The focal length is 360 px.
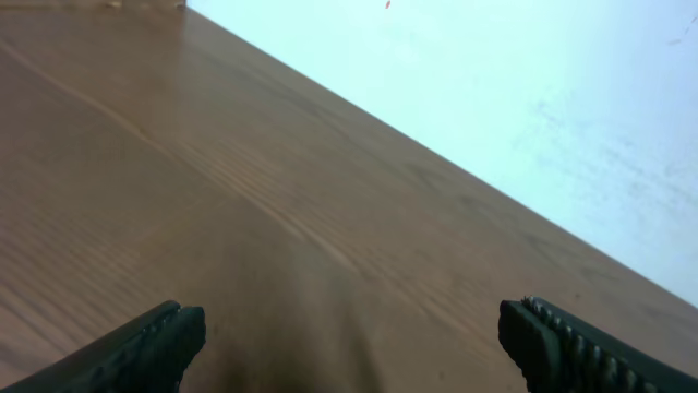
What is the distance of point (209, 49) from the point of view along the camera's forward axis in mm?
559

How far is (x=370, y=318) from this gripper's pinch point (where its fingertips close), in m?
0.220

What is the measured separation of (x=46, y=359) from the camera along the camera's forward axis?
0.193 metres

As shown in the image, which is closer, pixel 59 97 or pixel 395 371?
pixel 395 371

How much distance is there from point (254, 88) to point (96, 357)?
20.01 inches

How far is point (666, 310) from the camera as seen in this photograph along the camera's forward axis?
540 mm

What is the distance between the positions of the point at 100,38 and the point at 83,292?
0.384m

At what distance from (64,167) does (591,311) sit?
59.5 centimetres

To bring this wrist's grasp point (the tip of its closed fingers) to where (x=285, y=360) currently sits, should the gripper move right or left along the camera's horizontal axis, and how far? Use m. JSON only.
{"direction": "left", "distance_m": 0.046}

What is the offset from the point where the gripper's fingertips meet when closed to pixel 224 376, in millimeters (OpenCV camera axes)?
(-80, 80, 128)

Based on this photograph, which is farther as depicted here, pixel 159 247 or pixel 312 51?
pixel 312 51

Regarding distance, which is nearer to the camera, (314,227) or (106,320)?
(106,320)

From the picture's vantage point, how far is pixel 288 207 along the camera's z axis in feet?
1.193

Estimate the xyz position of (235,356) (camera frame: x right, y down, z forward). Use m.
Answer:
(-0.078, 0.106, 0.234)

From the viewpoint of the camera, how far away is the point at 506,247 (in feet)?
1.584

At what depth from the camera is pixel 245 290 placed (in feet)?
0.900

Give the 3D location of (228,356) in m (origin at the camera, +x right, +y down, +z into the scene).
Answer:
(-0.082, 0.106, 0.233)

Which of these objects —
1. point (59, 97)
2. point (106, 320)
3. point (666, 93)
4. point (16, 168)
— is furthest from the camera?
point (666, 93)

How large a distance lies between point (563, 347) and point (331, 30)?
1.993 ft

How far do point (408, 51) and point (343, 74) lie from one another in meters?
0.120

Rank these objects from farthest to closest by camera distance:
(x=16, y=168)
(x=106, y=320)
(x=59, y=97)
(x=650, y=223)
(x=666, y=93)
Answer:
(x=650, y=223) → (x=666, y=93) → (x=59, y=97) → (x=16, y=168) → (x=106, y=320)

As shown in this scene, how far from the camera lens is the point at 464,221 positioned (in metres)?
0.488

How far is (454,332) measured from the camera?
1.084 ft

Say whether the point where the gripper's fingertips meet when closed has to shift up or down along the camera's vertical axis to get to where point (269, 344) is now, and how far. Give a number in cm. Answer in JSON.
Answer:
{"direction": "down", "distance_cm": 7.1}

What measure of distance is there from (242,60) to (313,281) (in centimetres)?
42.8

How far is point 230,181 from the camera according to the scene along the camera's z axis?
0.357m

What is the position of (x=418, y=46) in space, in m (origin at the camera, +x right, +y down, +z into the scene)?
(0.104, -0.236, 0.555)
